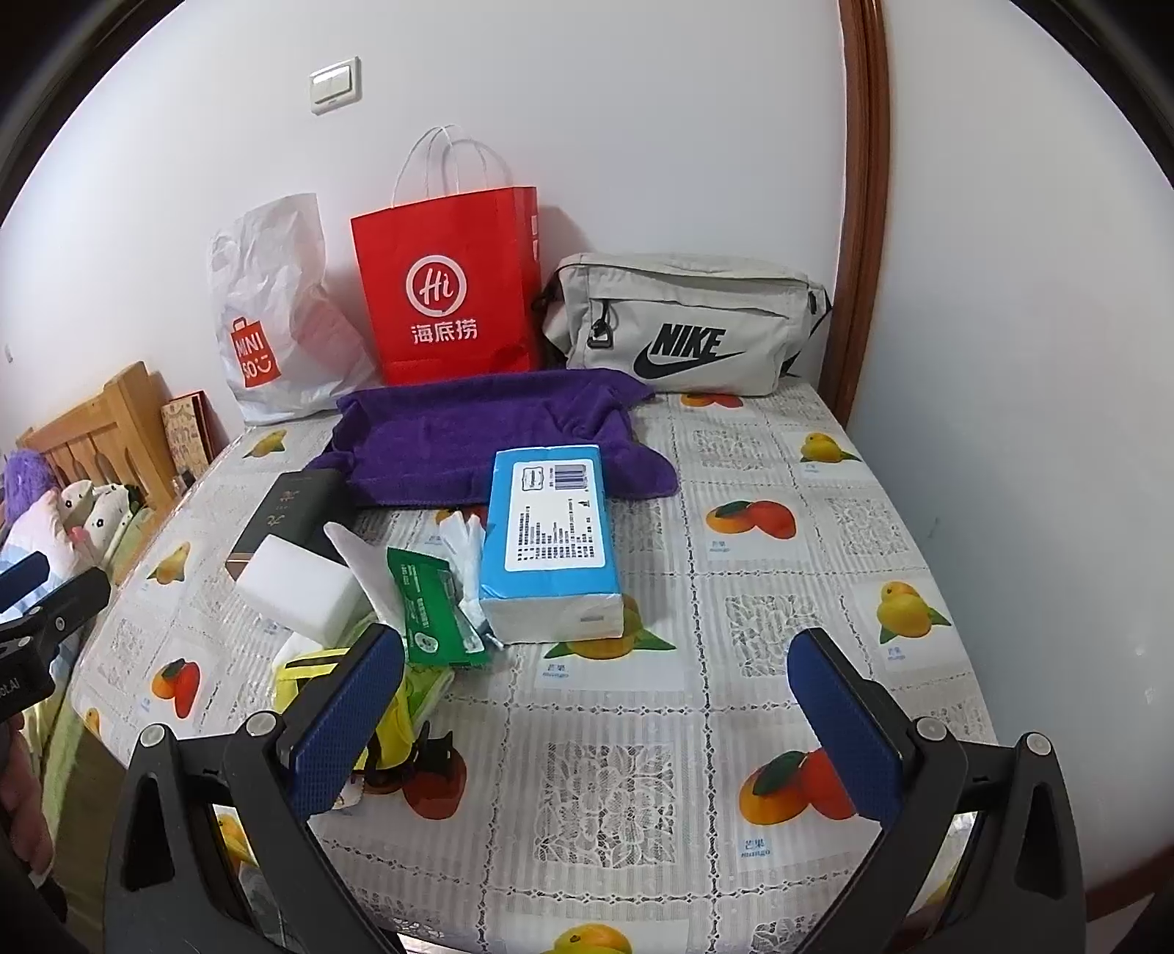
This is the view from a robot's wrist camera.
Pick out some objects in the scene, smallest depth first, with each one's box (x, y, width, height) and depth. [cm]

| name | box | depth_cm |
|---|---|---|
| white foam block | [236, 534, 126, 114] | 24.4 |
| green plastic packet | [387, 547, 102, 119] | 27.5 |
| blue and white box | [479, 445, 145, 199] | 28.0 |
| dark green box | [225, 469, 131, 110] | 32.3 |
| white plastic bag | [208, 194, 171, 230] | 47.7 |
| purple towel | [308, 369, 370, 137] | 49.5 |
| red paper bag | [351, 187, 191, 198] | 51.1 |
| white nike bag | [544, 253, 284, 143] | 52.7 |

